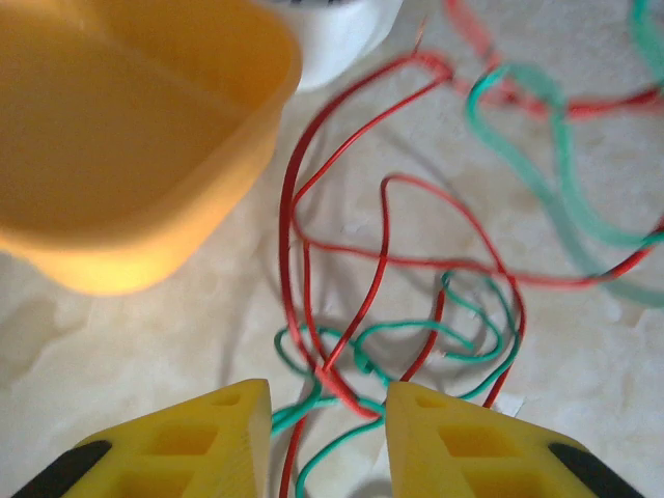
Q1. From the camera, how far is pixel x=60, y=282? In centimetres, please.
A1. 17.0 cm.

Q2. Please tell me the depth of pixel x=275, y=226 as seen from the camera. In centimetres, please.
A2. 21.7 cm.

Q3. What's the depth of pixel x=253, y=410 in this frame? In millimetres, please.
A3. 77 mm.

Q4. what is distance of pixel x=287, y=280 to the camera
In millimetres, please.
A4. 202 mm.

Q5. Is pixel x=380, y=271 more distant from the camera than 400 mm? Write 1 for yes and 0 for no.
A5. 0

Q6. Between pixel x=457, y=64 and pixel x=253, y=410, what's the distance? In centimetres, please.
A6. 31.9 cm.

